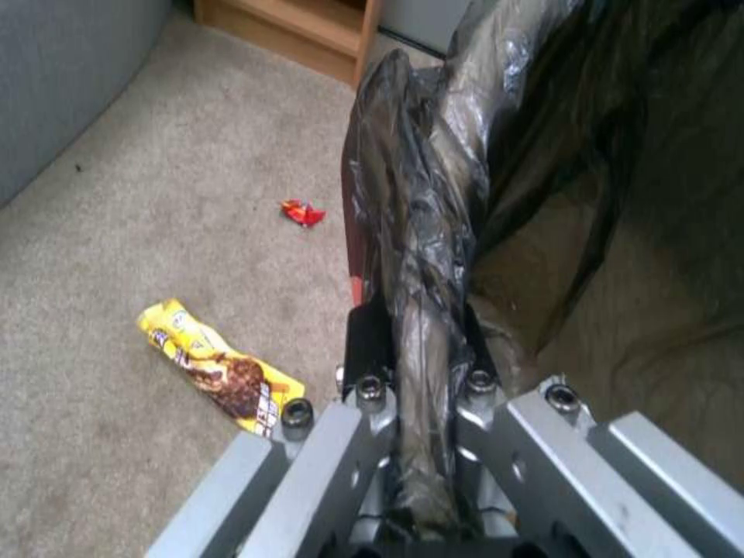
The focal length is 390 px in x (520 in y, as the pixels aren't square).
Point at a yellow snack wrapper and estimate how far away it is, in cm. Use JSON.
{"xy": [249, 388], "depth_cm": 45.4}
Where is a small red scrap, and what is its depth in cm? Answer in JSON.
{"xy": [301, 211], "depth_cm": 65.0}
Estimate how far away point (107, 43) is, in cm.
60.7
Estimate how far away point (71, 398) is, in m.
0.403
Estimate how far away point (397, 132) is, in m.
0.133
